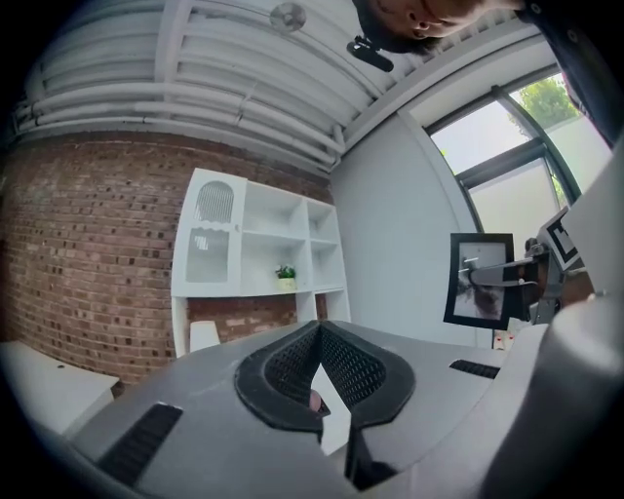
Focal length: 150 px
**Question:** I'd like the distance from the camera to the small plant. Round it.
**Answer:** Roughly 94 centimeters.

